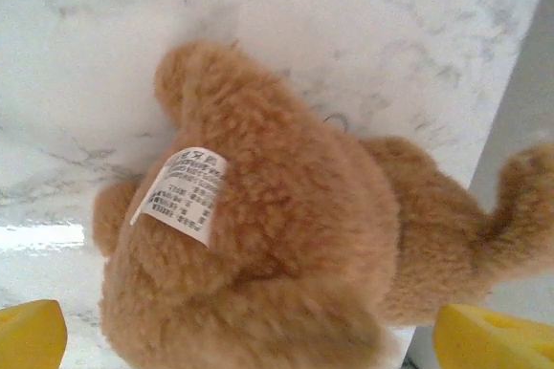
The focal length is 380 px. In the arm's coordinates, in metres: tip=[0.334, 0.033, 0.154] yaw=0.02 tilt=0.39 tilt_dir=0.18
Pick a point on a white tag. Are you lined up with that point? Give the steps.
White tag: at (181, 197)
Going straight down, the gripper lands at: (215, 260)
Gap right in the picture ≈ -0.006 m
Gap up in the picture ≈ 0.014 m
Picture right, in the arm's axes = (cos(yaw), sin(yaw)) = (cos(0.02), sin(0.02)) = (1.000, 0.020)
Picture up, in the arm's axes = (-sin(yaw), cos(yaw)) = (-0.020, 1.000)
Move = gap right × picture right + gap up × picture up = -0.006 × (1.000, 0.020) + 0.014 × (-0.020, 1.000) = (-0.006, 0.014) m
Target = tip + move = (0.334, 0.033) + (-0.006, 0.014) = (0.328, 0.047) m
Length of the move = √((-0.006)² + 0.014²) = 0.015 m
Lined up (within 0.02 m)? 0.015 < 0.02, so yes
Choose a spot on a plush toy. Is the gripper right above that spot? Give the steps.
Plush toy: at (278, 238)
Going straight down, the gripper lands at: (215, 260)
Gap right in the picture ≈ 0.022 m
Gap up in the picture ≈ 0.004 m
Picture right, in the arm's axes = (cos(yaw), sin(yaw)) = (cos(0.02), sin(0.02)) = (1.000, 0.020)
Picture up, in the arm's axes = (-sin(yaw), cos(yaw)) = (-0.020, 1.000)
Move = gap right × picture right + gap up × picture up = 0.022 × (1.000, 0.020) + 0.004 × (-0.020, 1.000) = (0.022, 0.004) m
Target = tip + move = (0.334, 0.033) + (0.022, 0.004) = (0.356, 0.037) m
Length of the move = √(0.022² + 0.004²) = 0.022 m
Lined up (within 0.02 m)? 0.022 ≥ 0.02, so no
